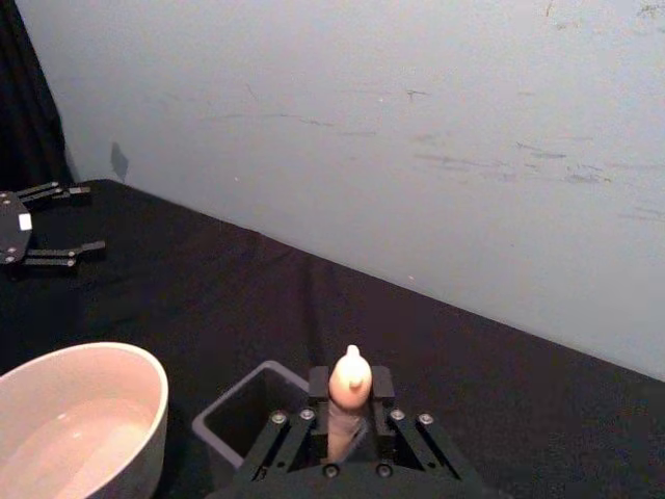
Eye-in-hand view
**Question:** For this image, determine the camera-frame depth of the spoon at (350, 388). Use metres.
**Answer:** 0.145 metres.

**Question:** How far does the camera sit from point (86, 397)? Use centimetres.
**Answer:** 31.2 centimetres.

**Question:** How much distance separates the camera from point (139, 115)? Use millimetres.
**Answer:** 682 millimetres.

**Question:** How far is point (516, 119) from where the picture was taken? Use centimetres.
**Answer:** 34.6 centimetres.

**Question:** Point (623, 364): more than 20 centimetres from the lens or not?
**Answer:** Yes.

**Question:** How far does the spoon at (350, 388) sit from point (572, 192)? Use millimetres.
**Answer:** 298 millimetres.

